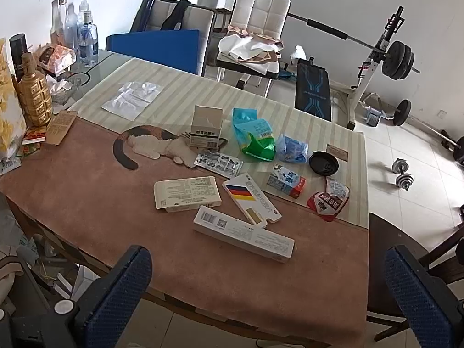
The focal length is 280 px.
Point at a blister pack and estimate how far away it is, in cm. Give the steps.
Position in the image: (217, 163)
Edges: (197, 156), (240, 171)
Apparent size = sqrt((240 - 197)^2 + (171 - 156)^2) = 46 px
Real size: about 11.8 cm
Distance = focal length * real size / apparent size = 280 * 11.8 / 46 = 71.8 cm
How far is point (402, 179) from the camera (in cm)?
192.9
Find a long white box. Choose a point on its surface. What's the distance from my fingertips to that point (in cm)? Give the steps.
Where the fingertips would meet: at (265, 236), depth: about 13.1 cm
Long white box: at (243, 239), depth: about 53.9 cm
Ahead = object depth - fingertip depth = 53.9 - 13.1 = 40.8 cm
Right of the fingertips: about -4.3 cm
Down from the fingertips: about 11.6 cm
Total distance = sqrt(ahead^2 + right^2 + down^2) = sqrt(40.8^2 + (-4.3)^2 + 11.6^2) = 42.6 cm
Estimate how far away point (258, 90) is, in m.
2.35
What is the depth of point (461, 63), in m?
2.20
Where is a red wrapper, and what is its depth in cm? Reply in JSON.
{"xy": [327, 204], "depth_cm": 66.8}
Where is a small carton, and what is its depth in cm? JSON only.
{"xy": [286, 184], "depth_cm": 67.5}
